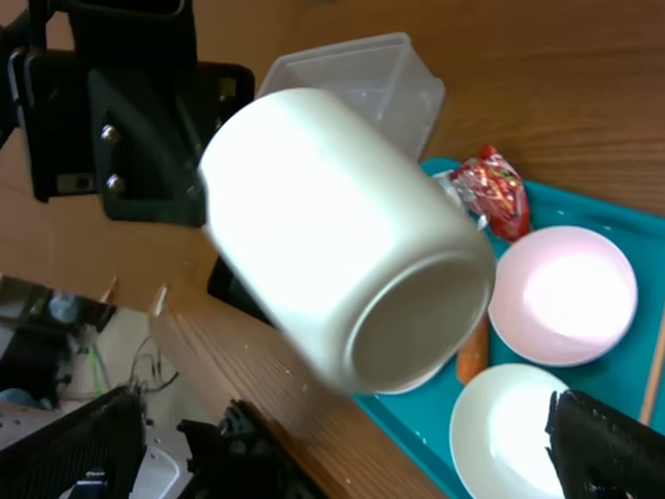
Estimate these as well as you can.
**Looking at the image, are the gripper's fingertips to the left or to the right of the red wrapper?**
left

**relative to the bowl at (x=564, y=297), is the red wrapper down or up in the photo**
up

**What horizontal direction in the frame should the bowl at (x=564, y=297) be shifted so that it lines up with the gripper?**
left

